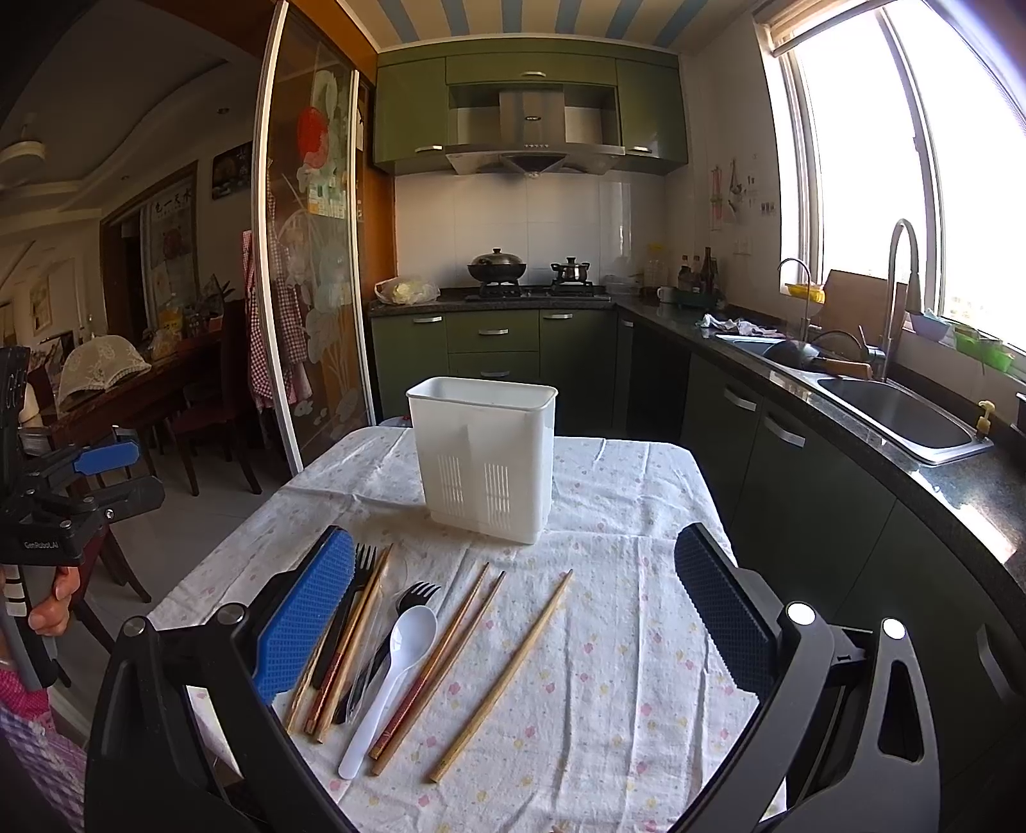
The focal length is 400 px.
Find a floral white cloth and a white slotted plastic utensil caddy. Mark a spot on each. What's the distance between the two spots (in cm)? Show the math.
Floral white cloth: at (625, 710), depth ≈ 22.1 cm
White slotted plastic utensil caddy: at (482, 435), depth ≈ 36.6 cm
Offset across the image ≈ 22.4 cm
Depth offset = 36.6 - 22.1 = 14.5 cm
Total distance = sqrt(offset across the image^2 + depth offset^2) = sqrt(22.4^2 + 14.5^2) = 26.7 cm
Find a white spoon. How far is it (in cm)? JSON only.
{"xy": [415, 632], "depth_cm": 29.3}
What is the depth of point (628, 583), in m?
0.34
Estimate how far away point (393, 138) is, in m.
1.68
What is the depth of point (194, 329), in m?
1.73
